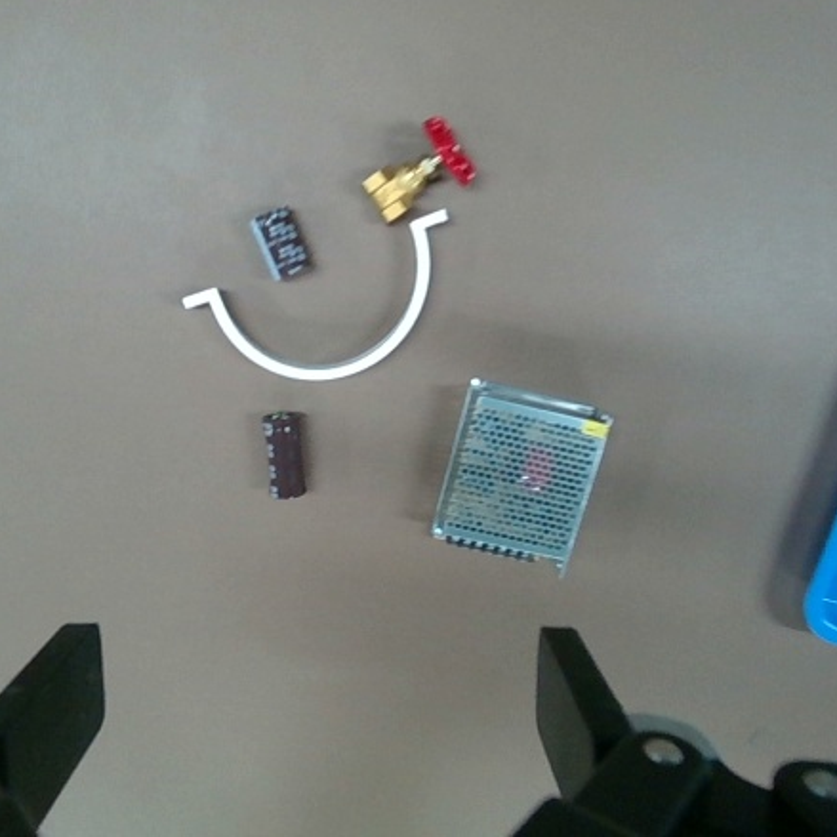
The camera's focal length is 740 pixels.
Q1. Robot, how far forward along the approach axis is the dark brown electrolytic capacitor at 281,426 from your fingertips (millimetres)? Just the number.
A1. 387

Q2. Is the dark brown electrolytic capacitor at 281,426 on the gripper's right or left side?
A2. left

Q3. Which way is the white bracket at 298,370 from the fingertips, left or right, and how far (millimetres)?
A3. left by 40

Q4. How far forward, along the gripper's axis, is the white bracket at 298,370 from the tips of the jaws (millimetres)? Just the number.
A4. 381

